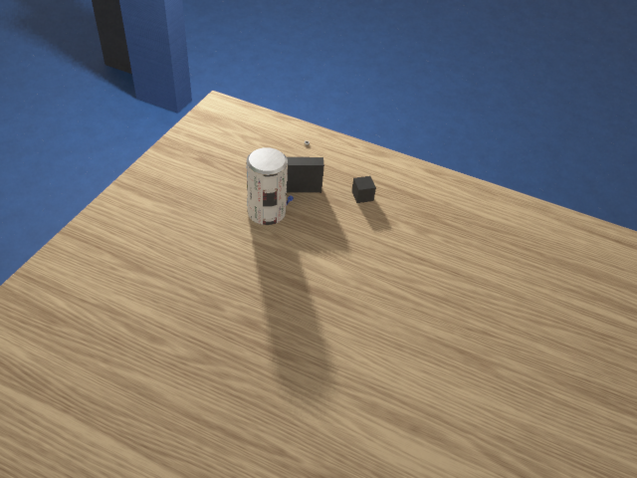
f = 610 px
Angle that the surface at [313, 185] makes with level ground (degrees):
90
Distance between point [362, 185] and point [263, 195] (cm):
19.4
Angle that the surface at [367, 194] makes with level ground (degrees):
90
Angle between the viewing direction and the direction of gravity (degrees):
43
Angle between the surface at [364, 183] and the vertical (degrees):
89
